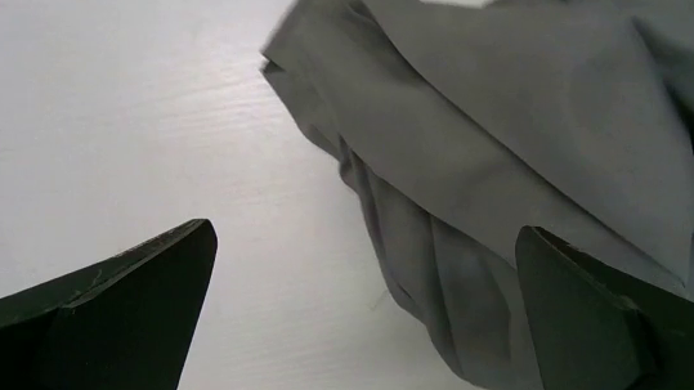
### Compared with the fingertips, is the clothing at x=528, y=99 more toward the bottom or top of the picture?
top

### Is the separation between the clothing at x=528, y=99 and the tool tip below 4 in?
no

